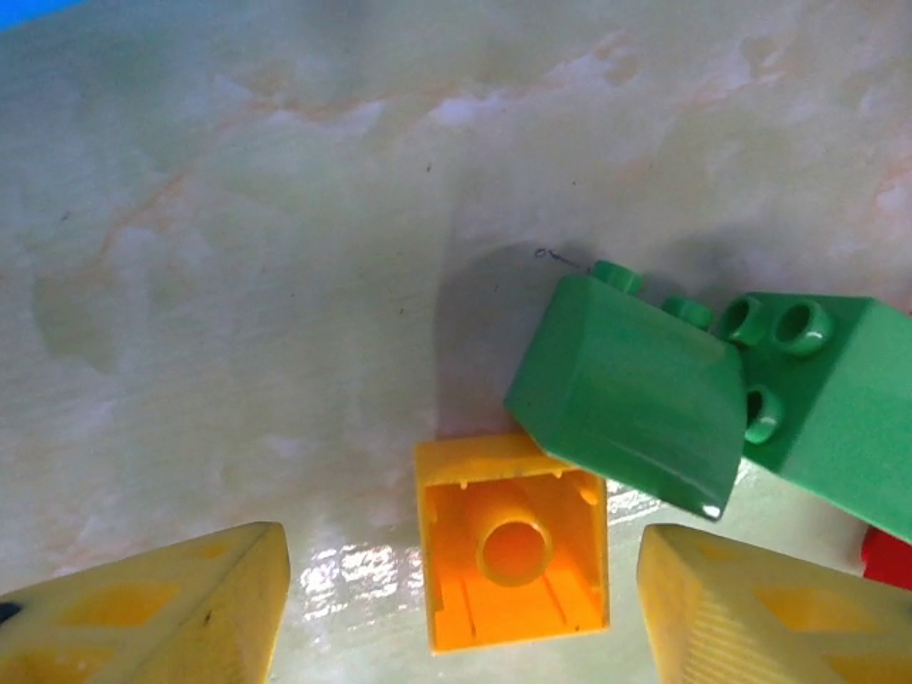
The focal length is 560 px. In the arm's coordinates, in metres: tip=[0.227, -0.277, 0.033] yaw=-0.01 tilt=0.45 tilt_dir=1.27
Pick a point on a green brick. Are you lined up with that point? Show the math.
Green brick: at (624, 391)
Where the gripper would land: (459, 507)
Offset right in the image ≈ 0.025 m
Offset up in the image ≈ 0.023 m
Image right, in the arm's axes = (cos(yaw), sin(yaw)) = (cos(-0.01), sin(-0.01)) = (1.000, -0.010)
Image up, in the arm's axes = (-sin(yaw), cos(yaw)) = (0.010, 1.000)
Move = offset right * image right + offset up * image up = 0.025 * (1.000, -0.010) + 0.023 * (0.010, 1.000) = (0.025, 0.023) m
Target = tip + move = (0.227, -0.277) + (0.025, 0.023) = (0.252, -0.254) m
Length of the move = sqrt(0.025^2 + 0.023^2) = 0.034 m
Lined up (within 0.02 m)? 0.034 >= 0.02, so no
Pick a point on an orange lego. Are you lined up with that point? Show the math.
Orange lego: at (515, 519)
Where the gripper would land: (459, 507)
Offset right in the image ≈ 0.009 m
Offset up in the image ≈ 0.000 m
Image right, in the arm's axes = (cos(yaw), sin(yaw)) = (cos(-0.01), sin(-0.01)) = (1.000, -0.010)
Image up, in the arm's axes = (-sin(yaw), cos(yaw)) = (0.010, 1.000)
Move = offset right * image right + offset up * image up = 0.009 * (1.000, -0.010) + 0.000 * (0.010, 1.000) = (0.009, 0.000) m
Target = tip + move = (0.227, -0.277) + (0.009, 0.000) = (0.236, -0.277) m
Length of the move = sqrt(0.009^2 + 0.000^2) = 0.009 m
Lined up (within 0.02 m)? 0.009 < 0.02, so yes
